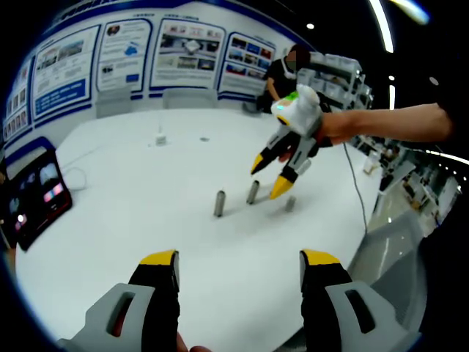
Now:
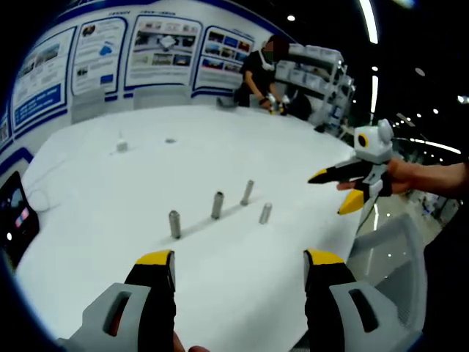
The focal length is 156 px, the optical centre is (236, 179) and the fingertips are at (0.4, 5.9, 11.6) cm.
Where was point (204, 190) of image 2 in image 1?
[239, 181]
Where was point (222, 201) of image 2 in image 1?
[257, 188]
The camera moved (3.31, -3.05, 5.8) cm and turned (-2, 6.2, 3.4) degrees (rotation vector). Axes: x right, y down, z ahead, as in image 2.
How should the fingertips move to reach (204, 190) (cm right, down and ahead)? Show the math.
In image 1: (239, 181)
Lens distortion: small
Without the rotation = (239, 181) rotated by (2, -6.2, -3.4) degrees = (222, 176)
Parallax in x = 222 − 204 = 18 px
Pixels from centre = 222 − 236 = -14 px
Depth = (focal length × move right − pixels from centre × move ahead) / parallax = (156 × 3.31 − (-14) × 5.8) / 18 = (516.36 − (-81.2)) / 18 = 597.56 / 18 = 33.2 cm
Right of the camera = (x − centre x) × depth / focal length = (204 − 236) × 33.2 / 156 = -6.8 cm
Down from the camera = (y − centre y) × depth / focal length = (190 − 179) × 33.2 / 156 = 2.3 cm
From the fingertips = (right, down, depth) − fingertips = (-6.8, 2.3, 33.2) − (0.4, 5.9, 11.6) = (-7.2, -3.6, 21.6) cm
Would closing now pinch that exact spot? no
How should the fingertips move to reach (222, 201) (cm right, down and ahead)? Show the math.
In image 1: (257, 188)
Lens distortion: small
Without the rotation = (257, 188) rotated by (2, -6.2, -3.4) degrees = (240, 182)
Parallax in y = 182 − 201 = -19 px
Pixels from centre = 182 − 179 = 3 px
Depth = (focal length × move down − pixels from centre × move ahead) / parallax = (156 × (-3.05) − 3 × 5.8) / (-19) = (-475.8 − 17.4) / (-19) = -493.2 / (-19) = 26.0 cm
Right of the camera = (x − centre x) × depth / focal length = (222 − 236) × 26.0 / 156 = -2.3 cm
Down from the camera = (y − centre y) × depth / focal length = (201 − 179) × 26.0 / 156 = 3.7 cm
From the fingertips = (right, down, depth) − fingertips = (-2.3, 3.7, 26.0) − (0.4, 5.9, 11.6) = (-2.7, -2.2, 14.4) cm
Would closing now pinch that exact spot? no
